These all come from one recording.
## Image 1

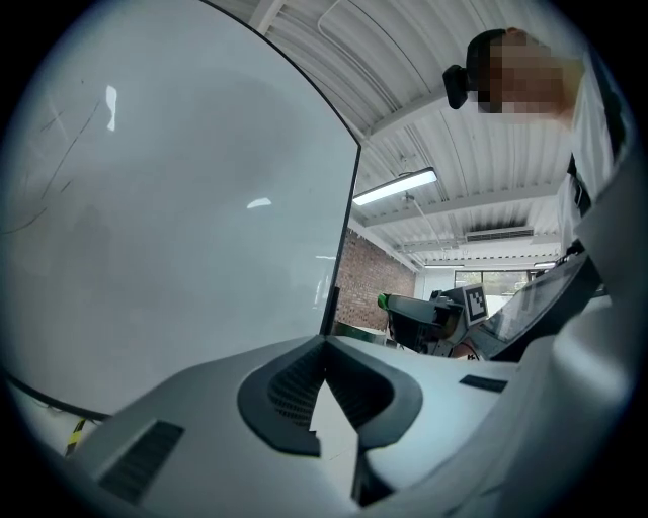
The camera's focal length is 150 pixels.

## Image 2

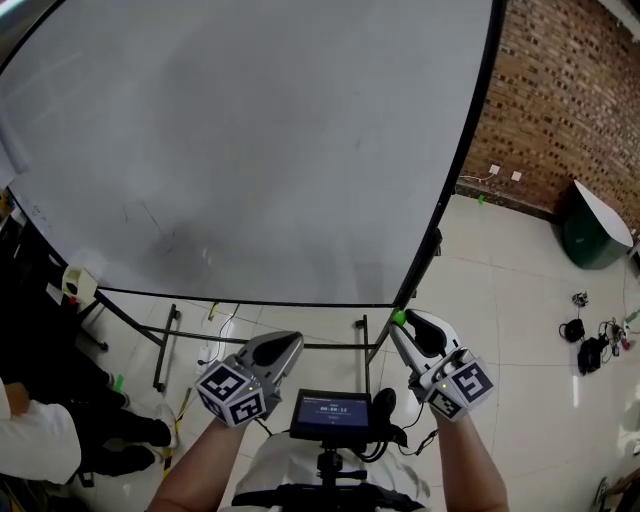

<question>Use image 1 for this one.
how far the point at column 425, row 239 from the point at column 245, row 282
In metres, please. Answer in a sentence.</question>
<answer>I get 4.59 m.</answer>
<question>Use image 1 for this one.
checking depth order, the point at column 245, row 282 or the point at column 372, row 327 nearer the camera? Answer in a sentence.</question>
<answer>It looks like the point at column 245, row 282 is nearer.</answer>
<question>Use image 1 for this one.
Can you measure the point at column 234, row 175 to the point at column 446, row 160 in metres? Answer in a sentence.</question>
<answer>I'd say 2.52 m.</answer>
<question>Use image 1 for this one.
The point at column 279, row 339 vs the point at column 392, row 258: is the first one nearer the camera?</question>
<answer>Yes</answer>
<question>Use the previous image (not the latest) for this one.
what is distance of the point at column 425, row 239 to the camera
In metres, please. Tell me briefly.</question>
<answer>3.74 m or so.</answer>
